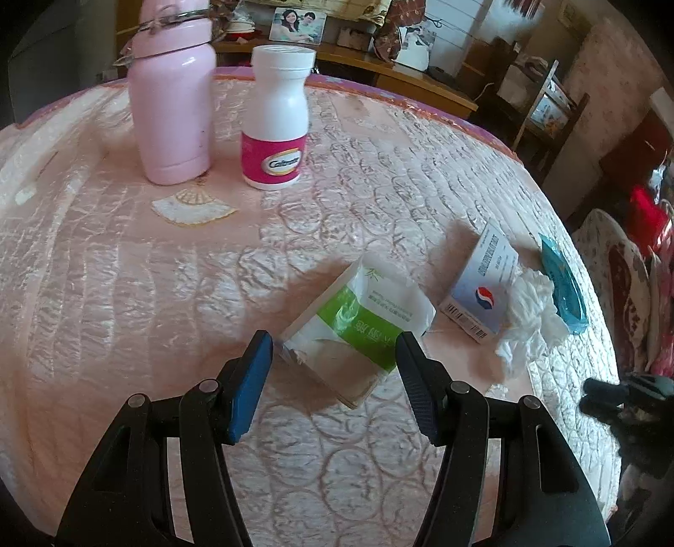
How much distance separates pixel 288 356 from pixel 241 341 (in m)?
0.029

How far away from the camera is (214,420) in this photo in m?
0.064

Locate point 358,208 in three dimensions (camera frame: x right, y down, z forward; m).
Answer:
(0.020, -0.053, 0.201)

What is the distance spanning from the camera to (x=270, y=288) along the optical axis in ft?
0.485

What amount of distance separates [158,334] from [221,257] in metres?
0.061

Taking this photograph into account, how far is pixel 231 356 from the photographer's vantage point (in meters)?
0.122

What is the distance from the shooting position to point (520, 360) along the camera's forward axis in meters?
0.140

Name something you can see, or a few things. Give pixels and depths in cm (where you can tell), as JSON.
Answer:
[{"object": "blue wrapper", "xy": [565, 286]}, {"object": "white pill bottle", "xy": [276, 122], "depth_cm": 14.6}, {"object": "green-and-white tissue pack", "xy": [358, 320], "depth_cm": 12.6}, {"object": "pink flask", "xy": [173, 97], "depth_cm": 11.4}, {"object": "crumpled white tissue", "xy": [529, 312]}, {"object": "white box", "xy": [485, 290], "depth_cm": 16.3}]

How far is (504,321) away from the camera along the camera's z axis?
0.152 meters

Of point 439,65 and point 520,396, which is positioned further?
point 439,65

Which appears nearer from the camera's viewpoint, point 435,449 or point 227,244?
point 435,449

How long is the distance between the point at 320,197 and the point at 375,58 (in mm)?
1297

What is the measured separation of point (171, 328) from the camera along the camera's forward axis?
0.120 m

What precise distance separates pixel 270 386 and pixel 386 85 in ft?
4.153

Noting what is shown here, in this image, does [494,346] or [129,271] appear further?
[494,346]

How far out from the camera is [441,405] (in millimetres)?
68

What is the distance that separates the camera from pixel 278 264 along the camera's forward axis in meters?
0.158

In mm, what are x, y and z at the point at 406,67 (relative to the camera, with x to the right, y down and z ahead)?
(388, -1100, 1004)
